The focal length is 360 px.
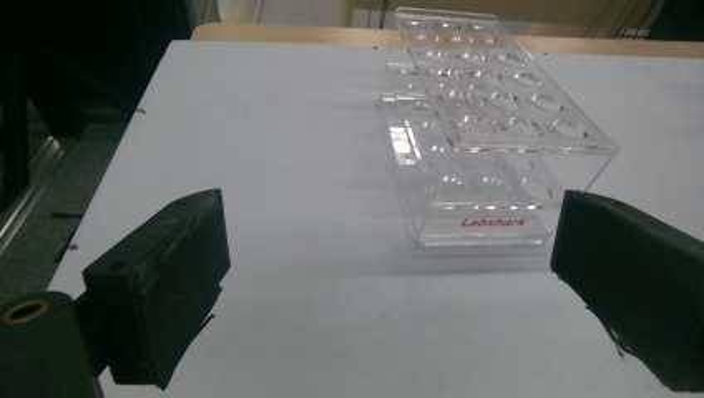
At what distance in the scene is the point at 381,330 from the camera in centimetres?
16.6

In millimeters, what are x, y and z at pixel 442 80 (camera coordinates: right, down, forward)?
(50, -65, 197)

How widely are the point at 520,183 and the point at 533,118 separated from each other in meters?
0.032

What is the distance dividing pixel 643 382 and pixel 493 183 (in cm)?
11.0

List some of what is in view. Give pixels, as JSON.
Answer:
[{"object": "empty clear acrylic rack", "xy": [498, 125]}]

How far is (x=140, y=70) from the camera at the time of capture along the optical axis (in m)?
1.195

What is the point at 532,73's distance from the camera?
211 mm

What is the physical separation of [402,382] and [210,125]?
8.34 inches

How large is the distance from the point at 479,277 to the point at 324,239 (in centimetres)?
8.5

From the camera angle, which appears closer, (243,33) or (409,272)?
(409,272)

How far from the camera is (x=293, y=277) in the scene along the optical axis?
0.181 metres

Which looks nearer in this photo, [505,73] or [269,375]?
[269,375]

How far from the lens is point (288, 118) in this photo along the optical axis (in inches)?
10.87

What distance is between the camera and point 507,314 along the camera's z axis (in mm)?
178

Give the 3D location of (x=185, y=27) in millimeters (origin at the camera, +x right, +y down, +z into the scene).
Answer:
(-575, -593, 1236)

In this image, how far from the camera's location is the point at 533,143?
0.160 meters

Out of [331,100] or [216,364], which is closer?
[216,364]

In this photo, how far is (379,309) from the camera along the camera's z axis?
17.4cm
